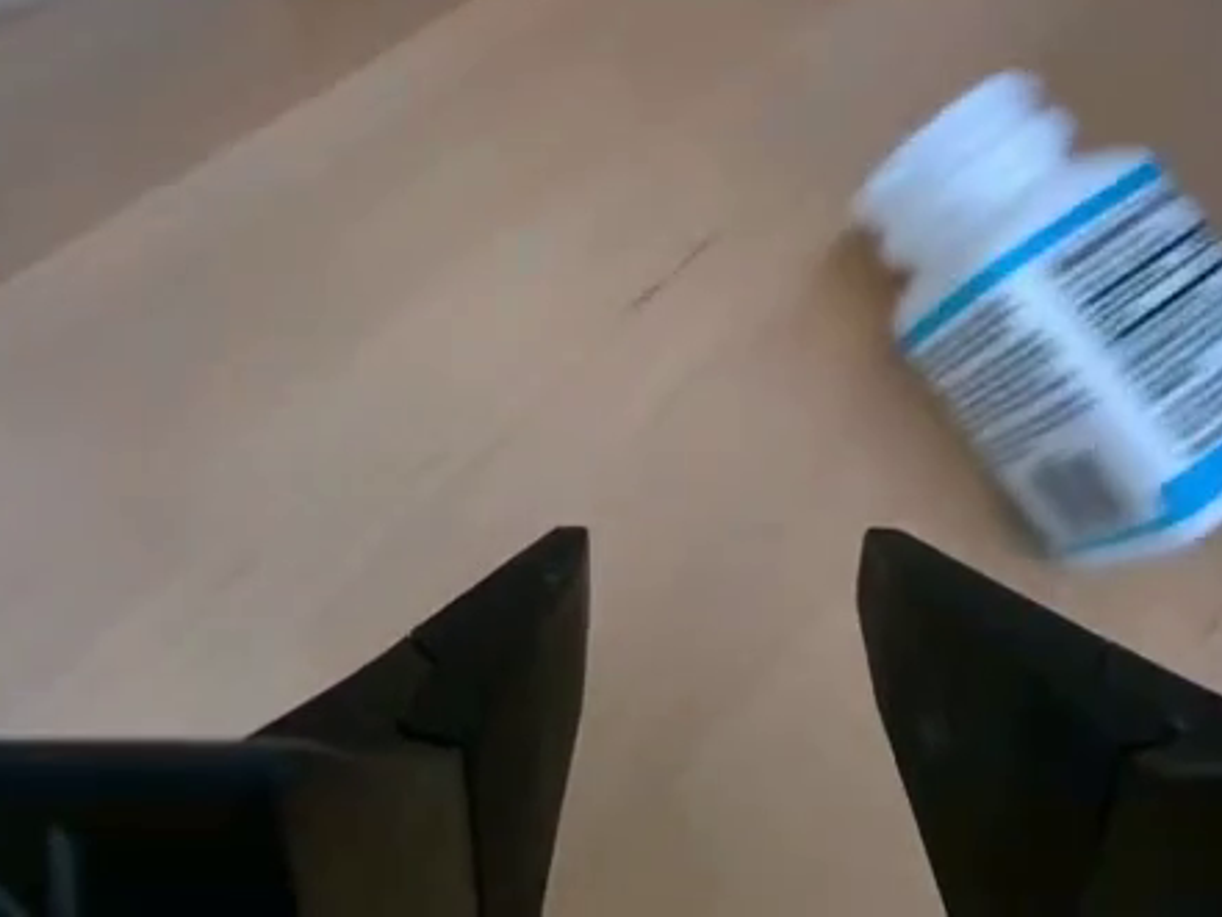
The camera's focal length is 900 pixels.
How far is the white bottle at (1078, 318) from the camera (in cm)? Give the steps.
Actual size ≈ 5.5 cm
Edges: (956, 420), (1202, 217)
Apparent size = √((1202 - 956)² + (420 - 217)²) = 319 px
Depth = focal length · actual size / apparent size = 900 · 5.5 / 319 = 15.5 cm
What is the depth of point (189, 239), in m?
0.16
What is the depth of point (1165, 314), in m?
0.15
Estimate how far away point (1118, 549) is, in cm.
15.1
